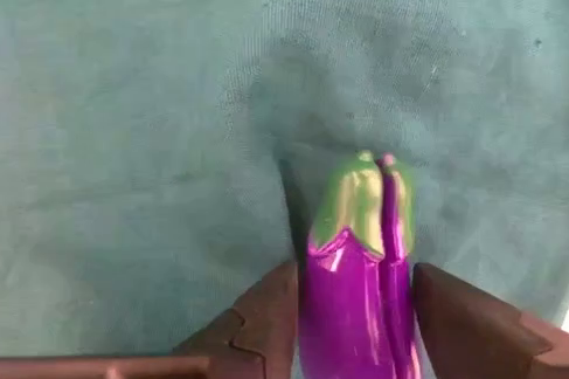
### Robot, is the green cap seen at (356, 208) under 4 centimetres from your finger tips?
Yes

